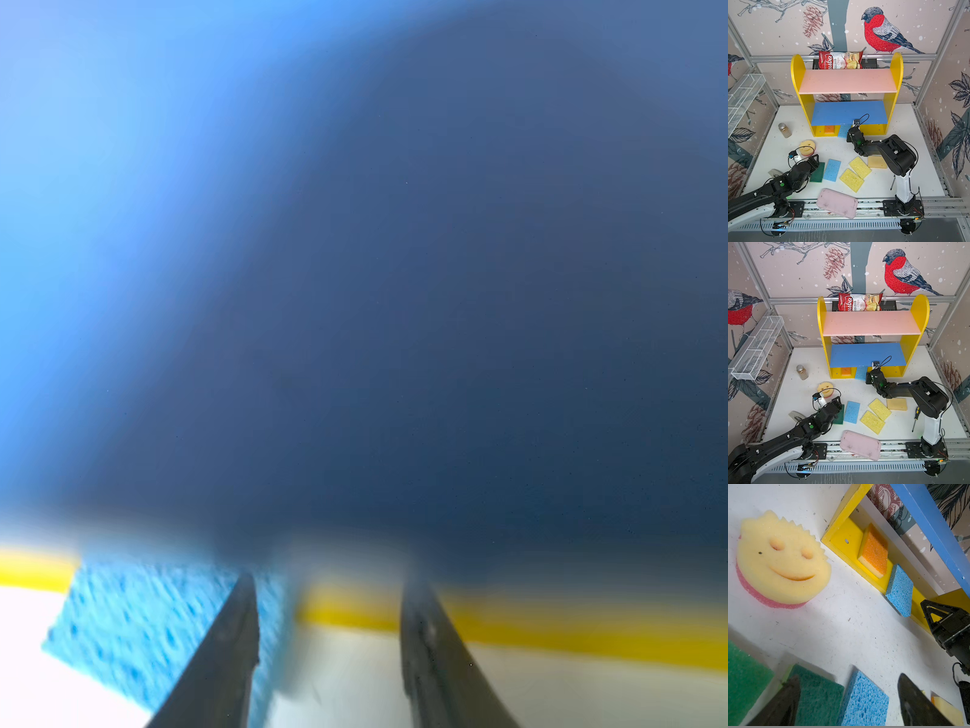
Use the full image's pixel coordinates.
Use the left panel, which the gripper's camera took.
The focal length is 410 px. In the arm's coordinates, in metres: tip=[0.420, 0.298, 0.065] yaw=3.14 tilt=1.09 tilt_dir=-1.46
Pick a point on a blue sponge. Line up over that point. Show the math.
Blue sponge: at (138, 623)
Where the gripper would land: (360, 614)
Gap right in the image ≈ -0.066 m
Gap up in the image ≈ -0.003 m
Image right, in the arm's axes = (cos(yaw), sin(yaw)) = (cos(3.14), sin(3.14)) = (-1.000, 0.002)
Image up, in the arm's axes = (-sin(yaw), cos(yaw)) = (-0.002, -1.000)
Move = gap right * image right + gap up * image up = -0.066 * (-1.000, 0.002) + (-0.003) * (-0.002, -1.000) = (0.066, 0.003) m
Target = tip + move = (0.420, 0.298) + (0.066, 0.003) = (0.486, 0.301) m
Length of the move = sqrt(0.066^2 + 0.003^2) = 0.066 m
Already lined up (within 0.02 m)? 0.066 >= 0.02, so no
